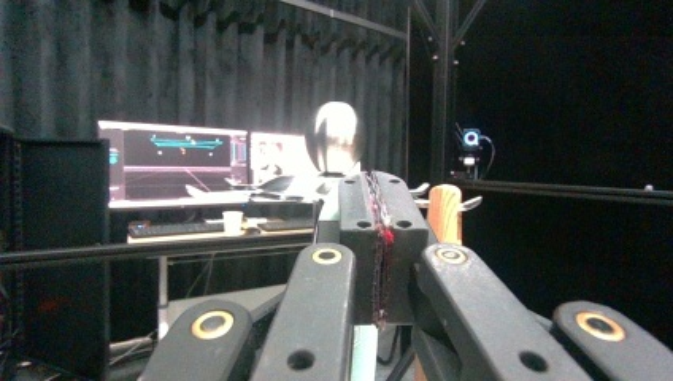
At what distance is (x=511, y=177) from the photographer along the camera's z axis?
1359 millimetres

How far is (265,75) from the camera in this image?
2100 mm

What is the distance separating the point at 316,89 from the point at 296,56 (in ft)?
0.803

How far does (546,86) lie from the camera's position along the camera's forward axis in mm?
1244

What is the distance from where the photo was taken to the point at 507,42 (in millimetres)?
1370

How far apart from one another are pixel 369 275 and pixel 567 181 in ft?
4.456

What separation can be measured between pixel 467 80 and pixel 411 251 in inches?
64.68

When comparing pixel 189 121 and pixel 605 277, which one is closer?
pixel 605 277

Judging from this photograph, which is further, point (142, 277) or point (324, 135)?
point (142, 277)

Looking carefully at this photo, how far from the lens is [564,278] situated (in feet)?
3.911

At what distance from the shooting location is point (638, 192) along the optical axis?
0.972 metres

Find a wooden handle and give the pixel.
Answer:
(443, 213)

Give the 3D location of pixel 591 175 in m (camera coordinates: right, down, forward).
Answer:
(0.842, -0.048, 1.120)

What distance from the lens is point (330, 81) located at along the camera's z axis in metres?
2.338

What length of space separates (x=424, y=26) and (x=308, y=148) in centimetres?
160.1

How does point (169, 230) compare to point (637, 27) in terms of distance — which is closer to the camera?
point (637, 27)

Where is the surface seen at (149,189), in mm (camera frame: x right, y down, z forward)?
(-769, -2, 1422)

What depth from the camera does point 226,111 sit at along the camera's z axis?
1.975m
